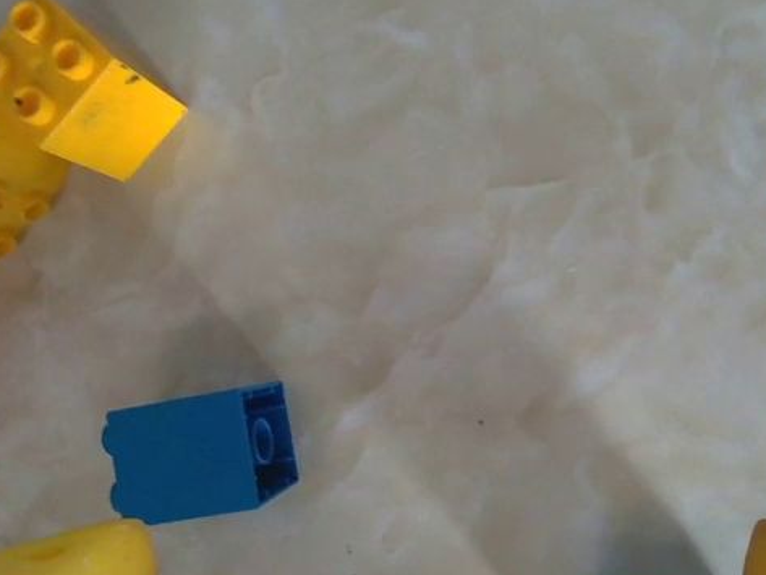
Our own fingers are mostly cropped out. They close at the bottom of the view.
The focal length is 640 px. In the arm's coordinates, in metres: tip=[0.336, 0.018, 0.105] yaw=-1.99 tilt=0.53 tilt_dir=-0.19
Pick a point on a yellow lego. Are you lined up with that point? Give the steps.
Yellow lego: at (41, 112)
Where the gripper would land: (491, 450)
Gap right in the image ≈ -0.113 m
Gap up in the image ≈ 0.092 m
Image right, in the arm's axes = (cos(yaw), sin(yaw)) = (cos(-1.99), sin(-1.99)) = (-0.407, -0.913)
Image up, in the arm's axes = (-sin(yaw), cos(yaw)) = (0.913, -0.407)
Move = gap right * image right + gap up * image up = -0.113 * (-0.407, -0.913) + 0.092 * (0.913, -0.407) = (0.130, 0.066) m
Target = tip + move = (0.336, 0.018) + (0.130, 0.066) = (0.466, 0.084) m
Length of the move = sqrt(0.130^2 + 0.066^2) = 0.146 m
Lined up (within 0.02 m)? 0.146 >= 0.02, so no
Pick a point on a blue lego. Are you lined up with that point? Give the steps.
Blue lego: at (196, 452)
Where the gripper would land: (491, 450)
Gap right in the image ≈ -0.075 m
Gap up in the image ≈ 0.004 m
Image right, in the arm's axes = (cos(yaw), sin(yaw)) = (cos(-1.99), sin(-1.99)) = (-0.407, -0.913)
Image up, in the arm's axes = (-sin(yaw), cos(yaw)) = (0.913, -0.407)
Move = gap right * image right + gap up * image up = -0.075 * (-0.407, -0.913) + 0.004 * (0.913, -0.407) = (0.034, 0.067) m
Target = tip + move = (0.336, 0.018) + (0.034, 0.067) = (0.370, 0.085) m
Length of the move = sqrt(0.034^2 + 0.067^2) = 0.075 m
Lined up (within 0.02 m)? 0.075 >= 0.02, so no
